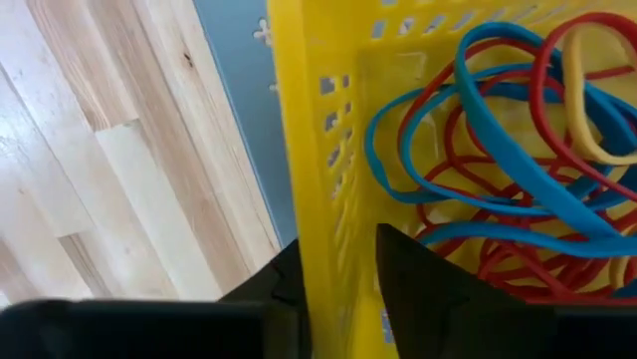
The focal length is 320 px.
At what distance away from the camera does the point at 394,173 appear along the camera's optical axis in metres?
0.13

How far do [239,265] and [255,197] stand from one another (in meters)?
0.07

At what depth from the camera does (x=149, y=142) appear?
272mm

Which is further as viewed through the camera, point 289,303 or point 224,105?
point 224,105

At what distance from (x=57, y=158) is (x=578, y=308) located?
0.36m

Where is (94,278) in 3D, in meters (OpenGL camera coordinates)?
(-0.223, -0.097, -0.317)

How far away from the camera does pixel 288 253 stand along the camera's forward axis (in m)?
0.08

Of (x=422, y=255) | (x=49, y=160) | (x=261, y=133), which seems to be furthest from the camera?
(x=49, y=160)

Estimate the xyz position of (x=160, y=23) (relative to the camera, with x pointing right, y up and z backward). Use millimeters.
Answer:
(-120, 118, -242)

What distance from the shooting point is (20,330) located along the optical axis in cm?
3.5

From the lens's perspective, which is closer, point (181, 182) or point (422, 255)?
point (422, 255)

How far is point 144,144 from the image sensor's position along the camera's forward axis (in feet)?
0.90

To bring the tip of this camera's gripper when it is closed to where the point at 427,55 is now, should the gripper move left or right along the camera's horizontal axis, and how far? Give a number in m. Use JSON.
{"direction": "right", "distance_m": 0.029}

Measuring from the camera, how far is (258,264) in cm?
30.5

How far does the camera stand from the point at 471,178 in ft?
0.41

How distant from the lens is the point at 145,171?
0.28m

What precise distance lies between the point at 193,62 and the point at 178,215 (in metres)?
0.13

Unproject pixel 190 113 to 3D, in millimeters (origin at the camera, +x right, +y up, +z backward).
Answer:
(-105, 55, -263)

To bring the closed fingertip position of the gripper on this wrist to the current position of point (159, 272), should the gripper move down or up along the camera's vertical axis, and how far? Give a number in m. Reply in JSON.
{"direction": "down", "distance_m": 0.071}

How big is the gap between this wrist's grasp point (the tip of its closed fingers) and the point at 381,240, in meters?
0.02

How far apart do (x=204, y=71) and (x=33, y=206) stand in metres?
0.21

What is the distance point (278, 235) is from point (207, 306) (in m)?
0.09

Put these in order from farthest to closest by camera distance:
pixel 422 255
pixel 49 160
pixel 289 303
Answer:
1. pixel 49 160
2. pixel 422 255
3. pixel 289 303

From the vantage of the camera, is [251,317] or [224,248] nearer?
[251,317]

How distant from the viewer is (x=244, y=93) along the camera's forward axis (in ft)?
0.35

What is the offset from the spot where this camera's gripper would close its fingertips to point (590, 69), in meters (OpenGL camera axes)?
(0.084, 0.057, -0.003)

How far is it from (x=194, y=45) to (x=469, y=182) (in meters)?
0.22
